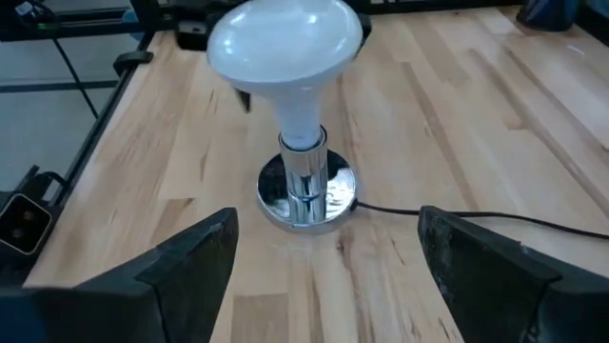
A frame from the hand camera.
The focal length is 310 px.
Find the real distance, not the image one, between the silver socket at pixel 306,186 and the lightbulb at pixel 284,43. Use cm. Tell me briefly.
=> Straight line: 12.4 centimetres.
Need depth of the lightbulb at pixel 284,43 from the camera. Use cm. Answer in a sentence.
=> Its depth is about 16.5 centimetres.
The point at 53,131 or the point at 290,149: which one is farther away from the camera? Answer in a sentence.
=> That's the point at 53,131.
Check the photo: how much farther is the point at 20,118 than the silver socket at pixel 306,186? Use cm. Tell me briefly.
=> Estimated 130.1 centimetres.
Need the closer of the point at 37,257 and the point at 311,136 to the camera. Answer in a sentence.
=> That would be the point at 311,136.
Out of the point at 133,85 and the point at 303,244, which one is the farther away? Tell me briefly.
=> The point at 133,85.
